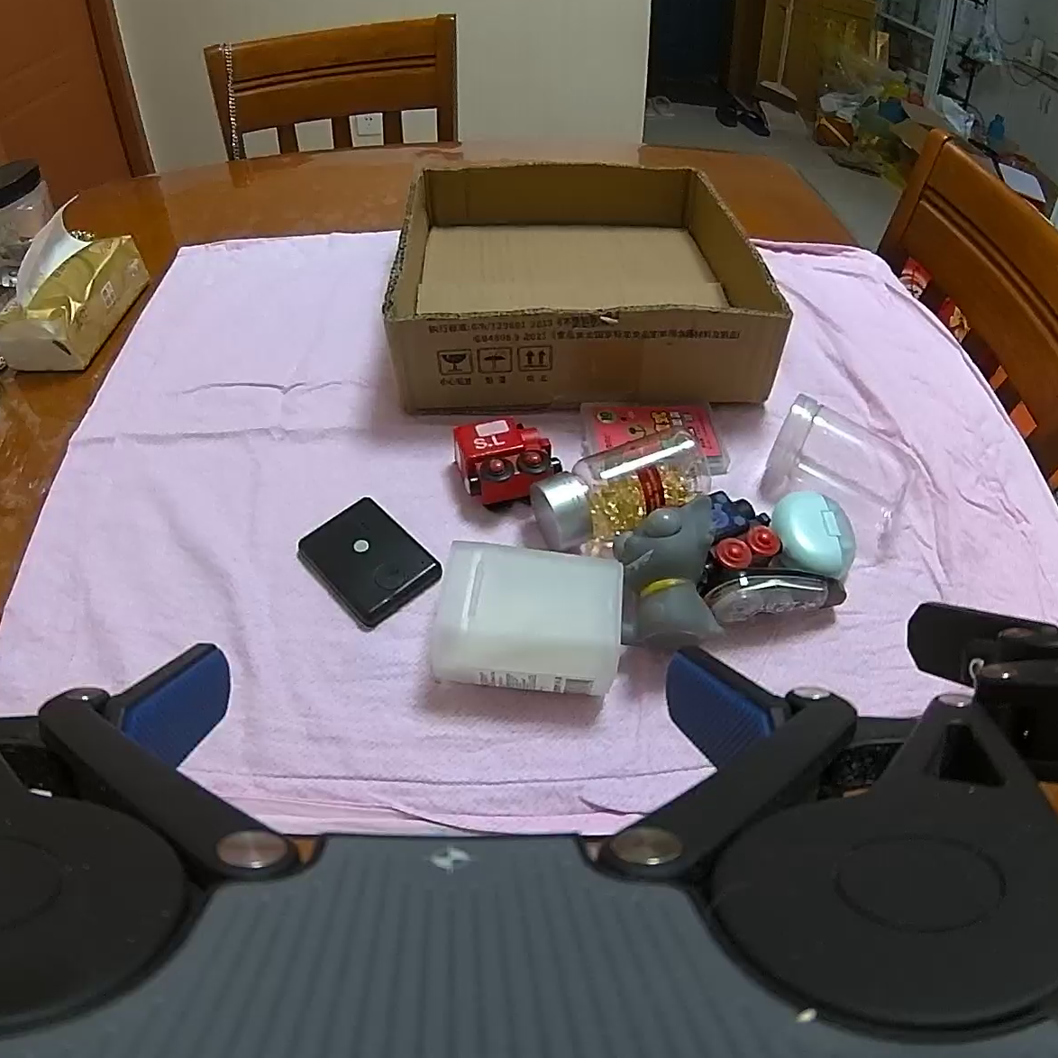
- Looking at the picture, what's the actual width of the red toy train at (504, 458)? Give it in m. Round it. Answer in JSON.
- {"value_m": 0.05}
- Check whether the frosted white plastic box at (534, 620) measures more than 0.04 m from side to side. Answer in JSON.
- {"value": true}
- Taking depth into account, what's the distance between the cardboard box at (539, 283) and the red toy train at (504, 458)? Give it in m. Round it. Answer in JSON.
- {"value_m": 0.20}
- Farther one, the black case at (374, 579) or the frosted white plastic box at (534, 620)? Answer in JSON.
- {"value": "black case"}
